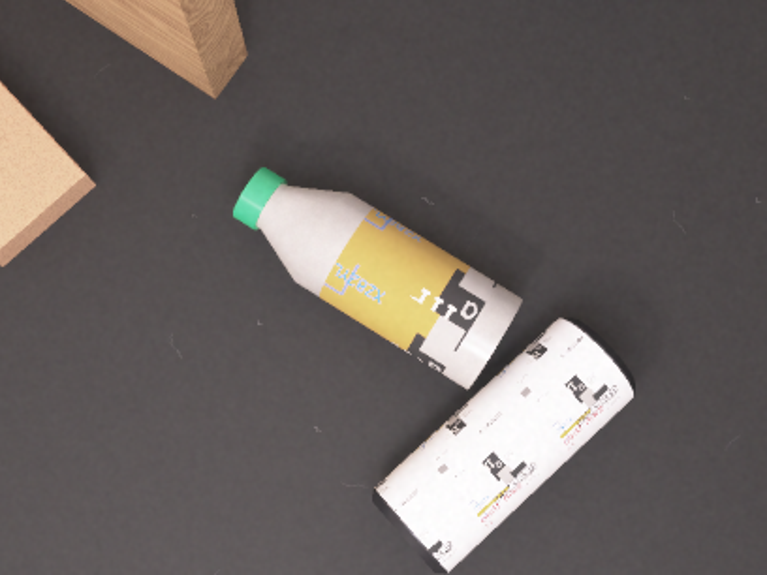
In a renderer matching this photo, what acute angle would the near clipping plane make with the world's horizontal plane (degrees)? 8 deg.
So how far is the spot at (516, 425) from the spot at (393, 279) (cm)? 9.0 cm.
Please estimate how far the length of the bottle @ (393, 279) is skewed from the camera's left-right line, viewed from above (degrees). 32 deg.
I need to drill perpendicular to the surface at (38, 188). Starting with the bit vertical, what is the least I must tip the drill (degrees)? 0 deg.
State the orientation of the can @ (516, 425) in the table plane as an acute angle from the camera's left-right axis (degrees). 42 deg.
